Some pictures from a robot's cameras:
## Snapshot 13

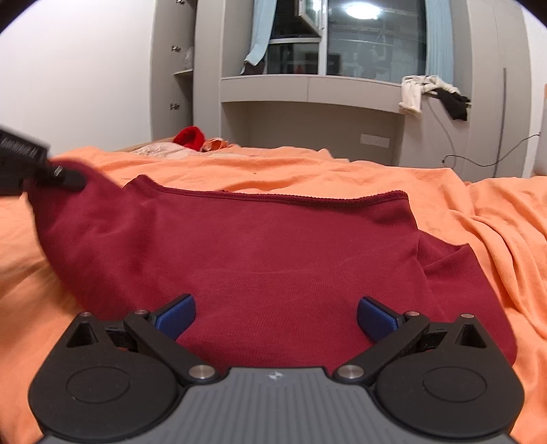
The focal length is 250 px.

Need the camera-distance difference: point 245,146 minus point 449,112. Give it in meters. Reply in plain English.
Behind point 449,112, at a greater camera distance, sits point 245,146, by 1.08 m.
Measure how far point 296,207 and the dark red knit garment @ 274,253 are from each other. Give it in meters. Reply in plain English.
Measured in 3D, the distance from point 296,207 to the dark red knit garment @ 274,253 is 0.08 m.
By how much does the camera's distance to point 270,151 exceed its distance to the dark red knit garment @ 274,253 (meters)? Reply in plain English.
Point 270,151 is more remote from the camera than the dark red knit garment @ 274,253 by 0.96 m.
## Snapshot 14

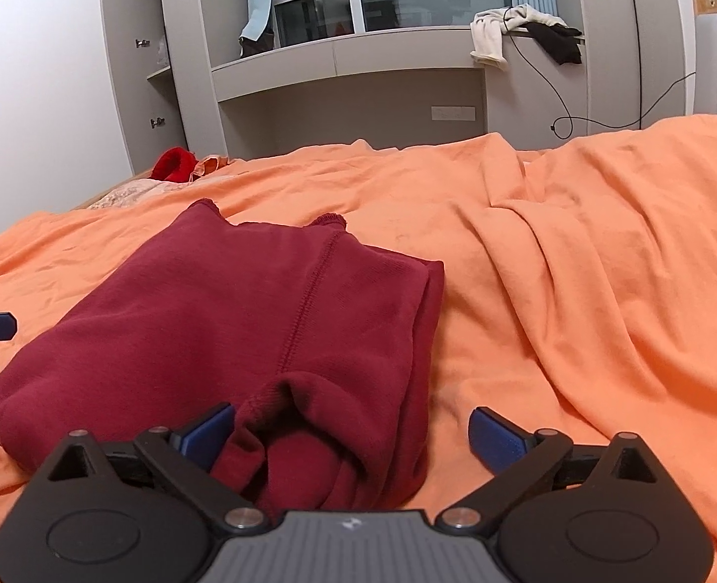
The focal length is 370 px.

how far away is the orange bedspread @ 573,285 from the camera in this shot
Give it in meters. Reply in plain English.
From where the picture was taken, the orange bedspread @ 573,285 is about 0.21 m away.
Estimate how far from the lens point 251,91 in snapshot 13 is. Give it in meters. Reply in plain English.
The depth of point 251,91 in snapshot 13 is 1.71 m.
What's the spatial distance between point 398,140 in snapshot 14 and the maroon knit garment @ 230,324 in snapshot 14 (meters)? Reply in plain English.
The distance separating point 398,140 in snapshot 14 and the maroon knit garment @ 230,324 in snapshot 14 is roughly 2.24 m.
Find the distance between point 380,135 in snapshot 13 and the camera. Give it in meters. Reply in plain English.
Measured from the camera, point 380,135 in snapshot 13 is 2.00 m away.
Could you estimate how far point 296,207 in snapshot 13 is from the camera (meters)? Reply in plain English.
The picture puts point 296,207 in snapshot 13 at a depth of 0.30 m.
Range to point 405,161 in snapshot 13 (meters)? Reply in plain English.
The camera sees point 405,161 in snapshot 13 at a depth of 1.54 m.
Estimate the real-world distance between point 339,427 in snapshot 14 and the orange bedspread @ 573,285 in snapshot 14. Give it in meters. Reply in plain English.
The distance from point 339,427 in snapshot 14 to the orange bedspread @ 573,285 in snapshot 14 is 0.18 m.
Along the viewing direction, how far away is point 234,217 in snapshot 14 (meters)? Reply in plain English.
Looking through the camera, point 234,217 in snapshot 14 is about 0.45 m away.
